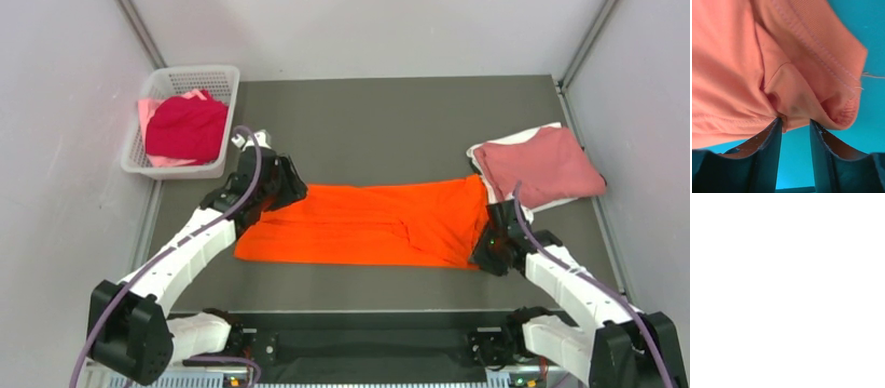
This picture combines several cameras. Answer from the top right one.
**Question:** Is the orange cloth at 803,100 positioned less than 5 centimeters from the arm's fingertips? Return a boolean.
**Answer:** true

